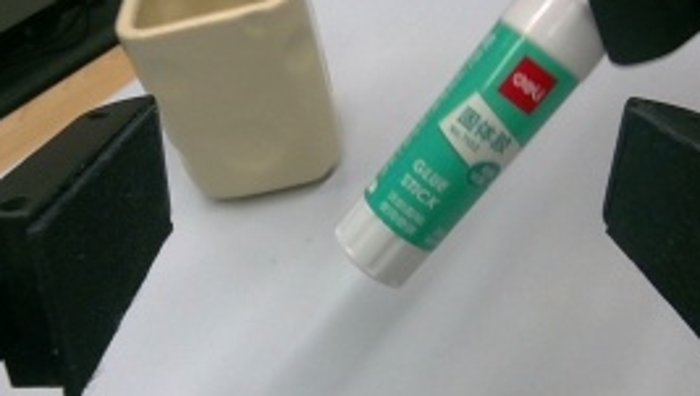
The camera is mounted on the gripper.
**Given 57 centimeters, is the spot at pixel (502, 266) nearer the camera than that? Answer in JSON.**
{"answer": true}

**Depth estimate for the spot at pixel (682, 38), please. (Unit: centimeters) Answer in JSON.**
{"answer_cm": 12.1}

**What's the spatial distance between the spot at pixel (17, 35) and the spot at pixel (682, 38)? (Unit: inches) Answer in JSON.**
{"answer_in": 89.1}

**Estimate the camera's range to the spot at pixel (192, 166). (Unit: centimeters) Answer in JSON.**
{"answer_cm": 28.3}

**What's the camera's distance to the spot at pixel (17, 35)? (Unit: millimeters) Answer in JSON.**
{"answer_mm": 1939}

